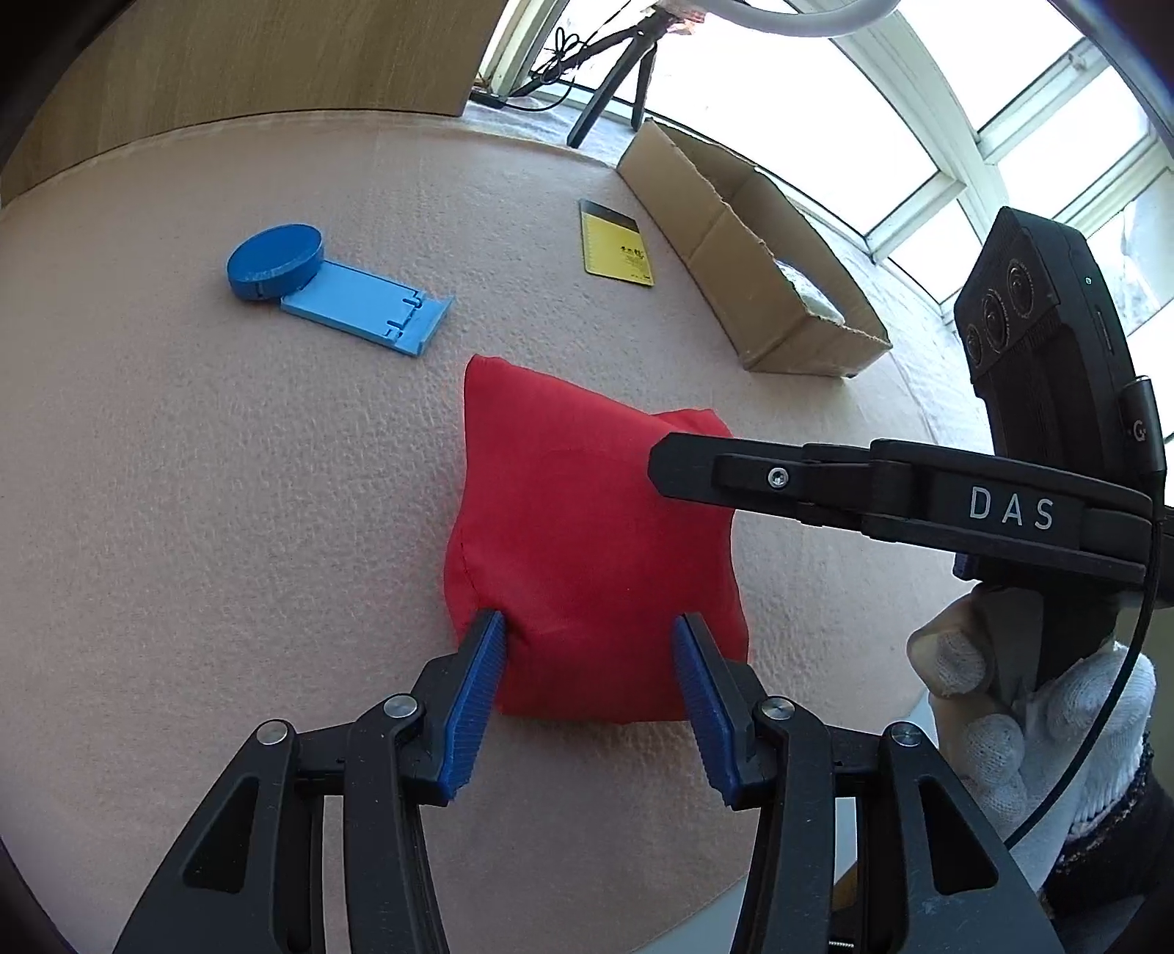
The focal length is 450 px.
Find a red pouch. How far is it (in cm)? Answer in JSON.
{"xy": [564, 538], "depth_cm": 12.6}
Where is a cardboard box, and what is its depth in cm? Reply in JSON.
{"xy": [727, 220], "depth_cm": 28.6}
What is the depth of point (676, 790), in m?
0.165
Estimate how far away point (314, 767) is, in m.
0.061
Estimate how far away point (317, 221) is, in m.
0.200
